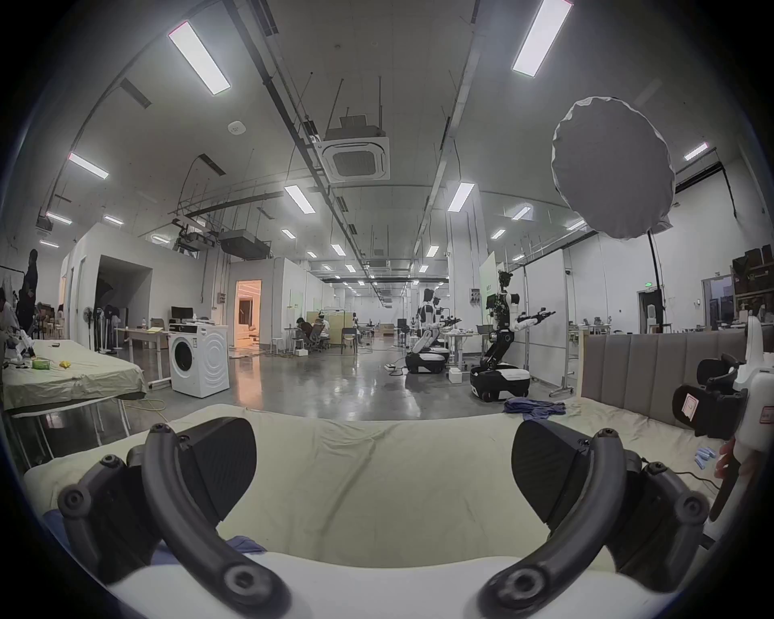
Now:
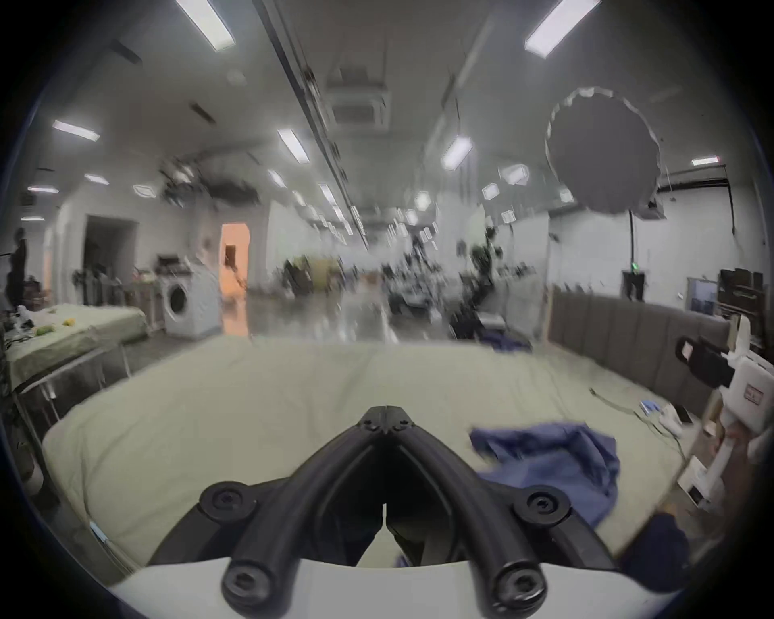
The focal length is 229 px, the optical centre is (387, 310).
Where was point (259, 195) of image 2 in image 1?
[271, 250]
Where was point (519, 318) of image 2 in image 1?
[544, 367]
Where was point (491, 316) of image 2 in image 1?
[515, 370]
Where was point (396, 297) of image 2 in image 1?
[413, 355]
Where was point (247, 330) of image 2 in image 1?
[261, 389]
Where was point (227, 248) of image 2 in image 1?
[242, 303]
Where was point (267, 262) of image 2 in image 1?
[280, 318]
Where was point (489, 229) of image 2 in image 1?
[501, 273]
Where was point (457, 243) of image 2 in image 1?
[471, 292]
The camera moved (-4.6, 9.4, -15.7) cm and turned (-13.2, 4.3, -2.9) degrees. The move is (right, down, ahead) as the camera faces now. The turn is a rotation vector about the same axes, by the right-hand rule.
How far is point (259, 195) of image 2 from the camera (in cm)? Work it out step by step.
In image 1: (271, 250)
Lens distortion: too large to triangulate
Depth by eye ~ 638.3 cm
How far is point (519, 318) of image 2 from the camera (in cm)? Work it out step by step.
In image 1: (544, 367)
Lens distortion: too large to triangulate
Depth by eye ~ 319.8 cm
